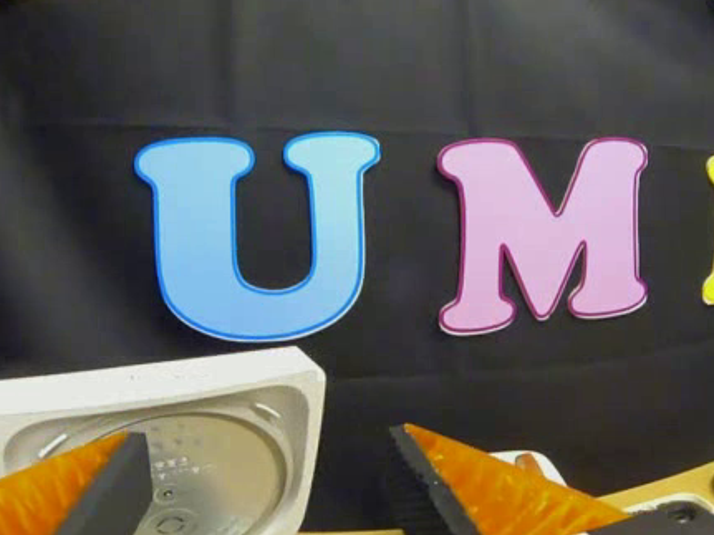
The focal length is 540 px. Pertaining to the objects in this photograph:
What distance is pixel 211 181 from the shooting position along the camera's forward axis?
665mm

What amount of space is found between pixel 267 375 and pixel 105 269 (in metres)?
0.436

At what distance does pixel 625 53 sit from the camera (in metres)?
0.737

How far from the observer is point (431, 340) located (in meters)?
0.725

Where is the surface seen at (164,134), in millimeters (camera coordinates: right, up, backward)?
(-254, 198, -649)

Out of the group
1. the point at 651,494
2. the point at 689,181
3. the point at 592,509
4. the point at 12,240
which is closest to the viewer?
the point at 592,509

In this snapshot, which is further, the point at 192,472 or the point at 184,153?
the point at 184,153

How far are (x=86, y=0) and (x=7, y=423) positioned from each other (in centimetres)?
69.9

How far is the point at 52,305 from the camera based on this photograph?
2.103 ft

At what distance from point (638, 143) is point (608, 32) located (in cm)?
21.3

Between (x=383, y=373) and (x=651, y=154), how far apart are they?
22.48 inches

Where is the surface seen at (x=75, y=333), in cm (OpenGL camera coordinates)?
(-37.8, -11.5, -64.9)

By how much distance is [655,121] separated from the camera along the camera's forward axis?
2.464ft

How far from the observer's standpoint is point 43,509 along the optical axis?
0.094 metres

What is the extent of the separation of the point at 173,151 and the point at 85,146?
12.7 cm

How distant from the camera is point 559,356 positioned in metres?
0.753

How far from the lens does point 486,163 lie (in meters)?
0.716

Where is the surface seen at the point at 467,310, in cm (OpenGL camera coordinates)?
(15.6, -7.0, -72.9)

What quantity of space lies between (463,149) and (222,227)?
1.148 ft

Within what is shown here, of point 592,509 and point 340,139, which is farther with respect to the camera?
point 340,139

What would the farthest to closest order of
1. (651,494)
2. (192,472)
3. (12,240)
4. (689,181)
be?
1. (689,181)
2. (651,494)
3. (12,240)
4. (192,472)

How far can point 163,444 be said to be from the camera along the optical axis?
0.966 feet

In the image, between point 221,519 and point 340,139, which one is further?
point 340,139
